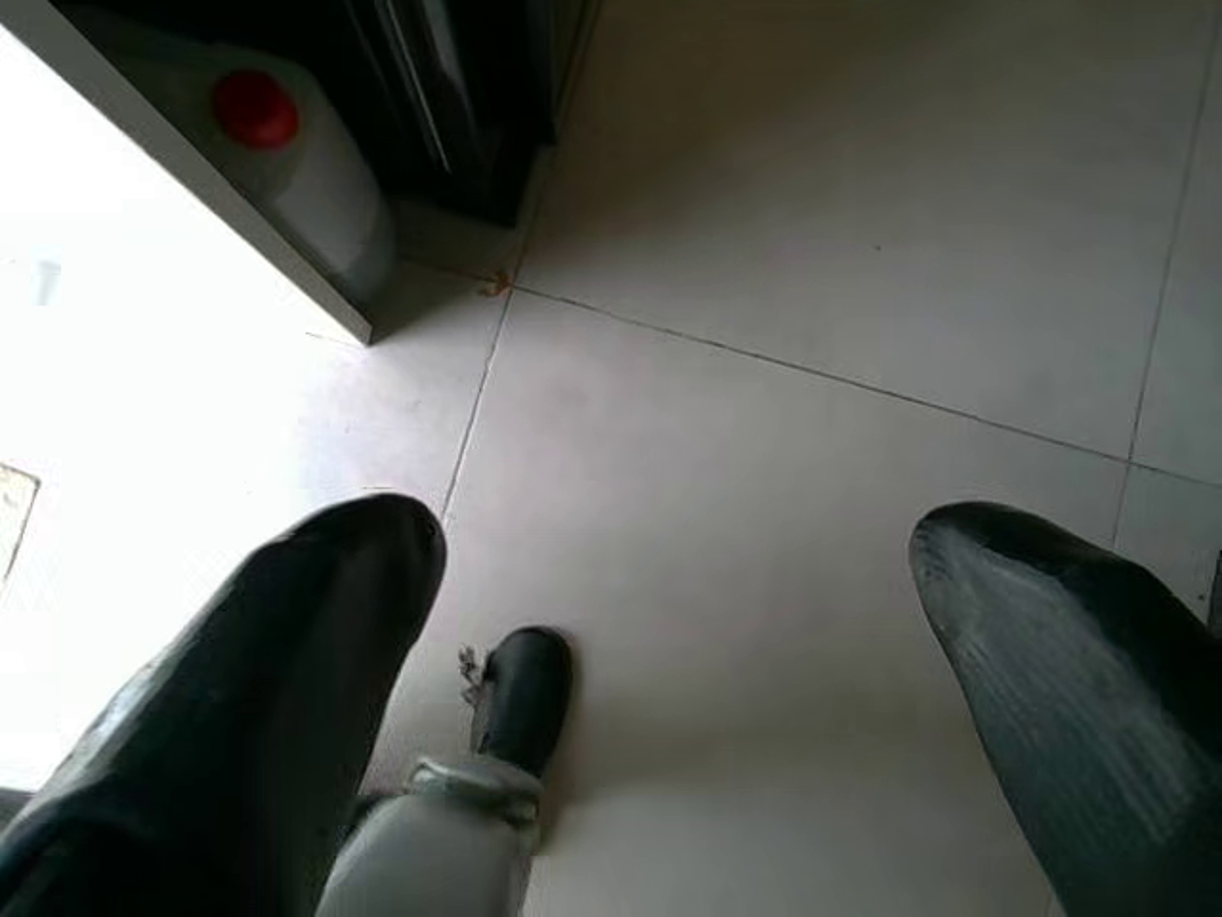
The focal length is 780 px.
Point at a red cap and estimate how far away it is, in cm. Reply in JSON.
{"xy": [252, 106], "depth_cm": 47.4}
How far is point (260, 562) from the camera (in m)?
0.08
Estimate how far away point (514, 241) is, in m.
0.72
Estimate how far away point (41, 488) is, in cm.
67.5
